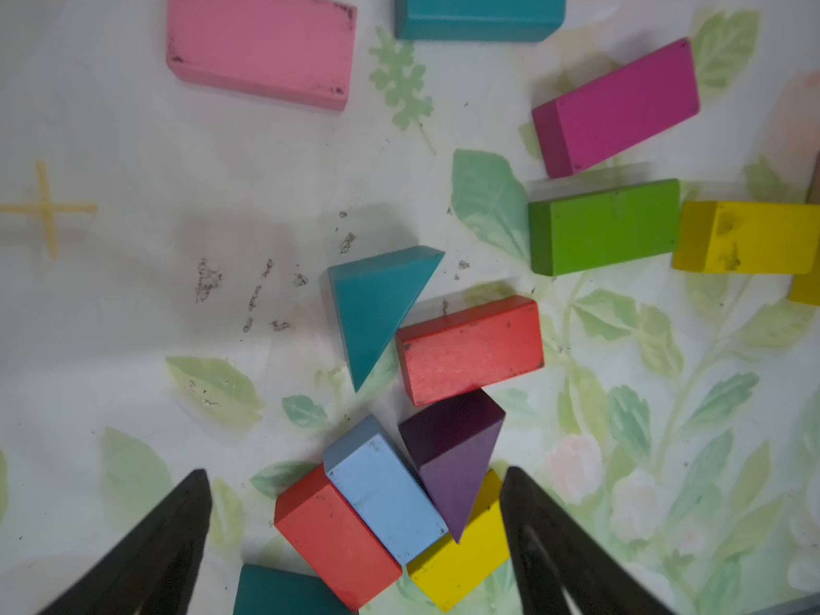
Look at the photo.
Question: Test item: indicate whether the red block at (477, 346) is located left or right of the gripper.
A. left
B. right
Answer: B.

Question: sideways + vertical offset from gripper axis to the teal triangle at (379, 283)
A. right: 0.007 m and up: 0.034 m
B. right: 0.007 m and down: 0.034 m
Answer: A.

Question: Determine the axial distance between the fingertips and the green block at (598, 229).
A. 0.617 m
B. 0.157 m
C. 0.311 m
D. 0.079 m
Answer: D.

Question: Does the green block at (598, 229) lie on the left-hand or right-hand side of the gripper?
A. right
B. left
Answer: A.

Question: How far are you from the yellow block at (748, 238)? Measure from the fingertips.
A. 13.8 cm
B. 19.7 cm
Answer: B.

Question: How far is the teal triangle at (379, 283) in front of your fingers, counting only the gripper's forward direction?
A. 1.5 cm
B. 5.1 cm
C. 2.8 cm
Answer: B.

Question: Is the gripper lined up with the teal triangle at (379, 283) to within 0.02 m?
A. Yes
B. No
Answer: B.

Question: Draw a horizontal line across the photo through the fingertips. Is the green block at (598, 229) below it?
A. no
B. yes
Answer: A.

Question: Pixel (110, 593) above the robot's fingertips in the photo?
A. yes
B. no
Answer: B.

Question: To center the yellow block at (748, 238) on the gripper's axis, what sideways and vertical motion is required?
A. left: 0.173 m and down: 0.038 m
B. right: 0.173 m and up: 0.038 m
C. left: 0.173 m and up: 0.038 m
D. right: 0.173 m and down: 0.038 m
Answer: B.

